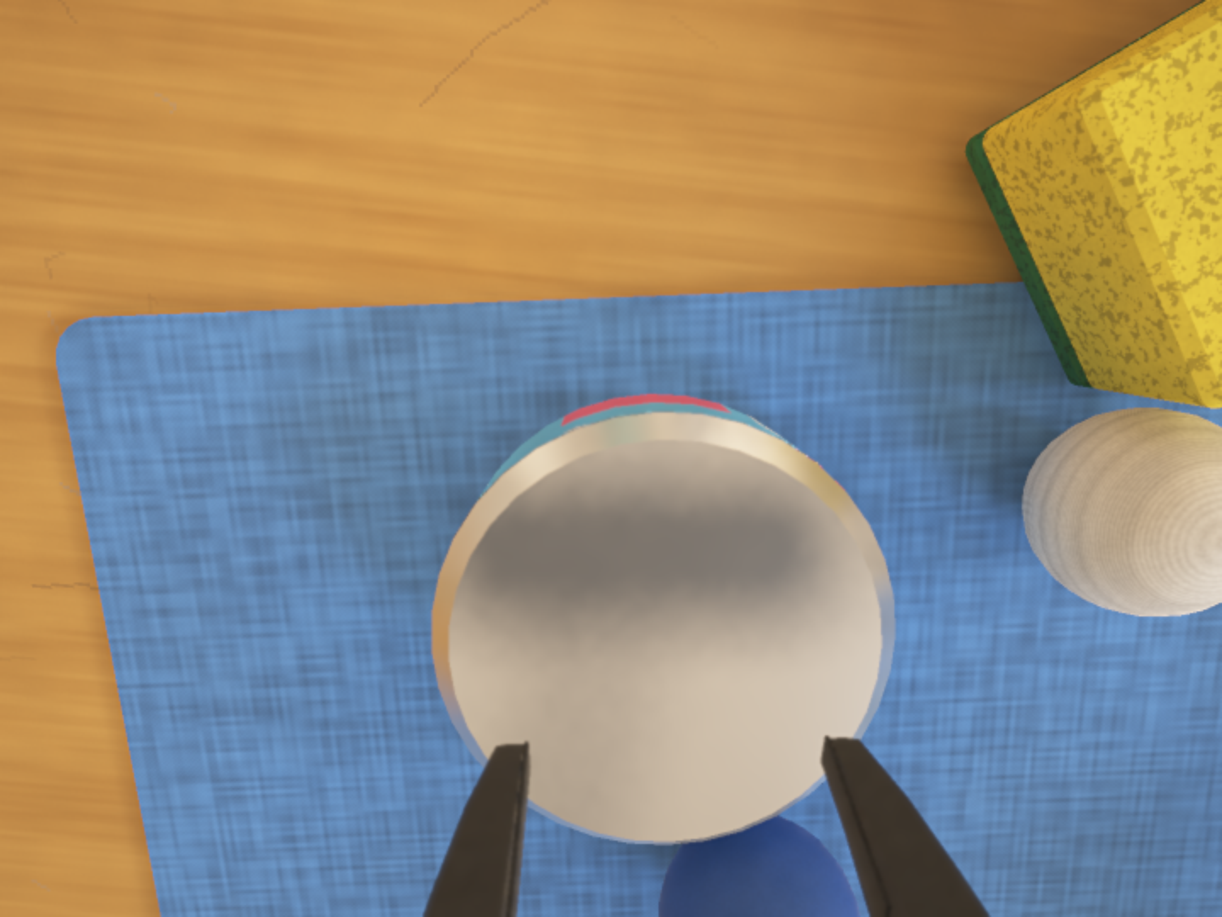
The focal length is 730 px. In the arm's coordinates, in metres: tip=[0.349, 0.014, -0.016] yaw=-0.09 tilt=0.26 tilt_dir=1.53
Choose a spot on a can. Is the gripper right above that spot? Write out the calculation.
Can: pixel (662, 620)
Spot straight below the gripper: (659, 642)
Gap right in the picture ≈ 0.001 m
Gap up in the picture ≈ 0.004 m
Picture right, in the arm's axes = (cos(yaw), sin(yaw)) = (cos(-0.09), sin(-0.09)) = (0.996, -0.090)
Picture up, in the arm's axes = (-sin(yaw), cos(yaw)) = (0.090, 0.996)
Move = gap right × picture right + gap up × picture up = 0.001 × (0.996, -0.090) + 0.004 × (0.090, 0.996) = (0.001, 0.004) m
Goal = tip + move = (0.349, 0.014) + (0.001, 0.004) = (0.350, 0.018) m
Distance to move = √(0.001² + 0.004²) = 0.004 m
Lined up (within 0.02 m)? 0.004 < 0.02, so yes
